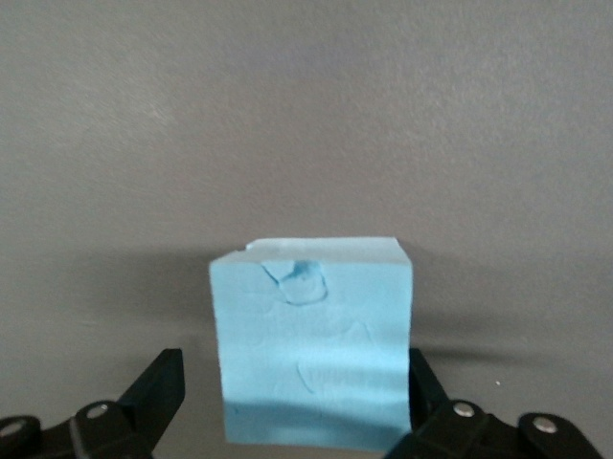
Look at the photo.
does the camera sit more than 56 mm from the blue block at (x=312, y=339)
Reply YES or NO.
YES.

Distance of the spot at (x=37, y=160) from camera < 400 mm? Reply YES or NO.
YES.

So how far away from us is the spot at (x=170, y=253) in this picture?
The depth is 171 mm.

